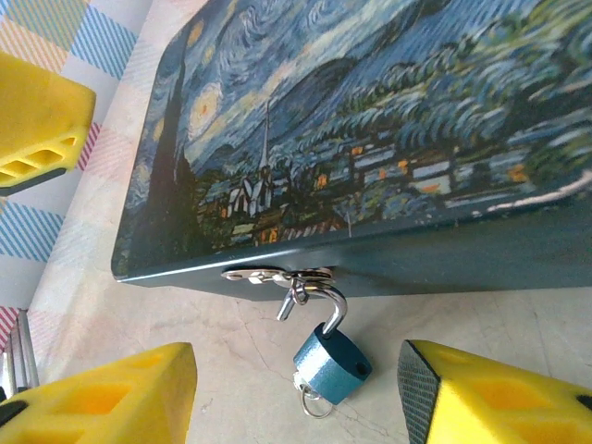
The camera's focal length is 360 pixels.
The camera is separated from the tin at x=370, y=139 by 7.5 centimeters.
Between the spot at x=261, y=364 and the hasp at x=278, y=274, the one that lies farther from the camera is the spot at x=261, y=364.
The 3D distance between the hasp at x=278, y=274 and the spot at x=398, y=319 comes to 6.1 centimeters.
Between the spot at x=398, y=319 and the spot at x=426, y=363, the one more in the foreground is the spot at x=426, y=363.
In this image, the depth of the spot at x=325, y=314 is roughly 16.3 centimeters.
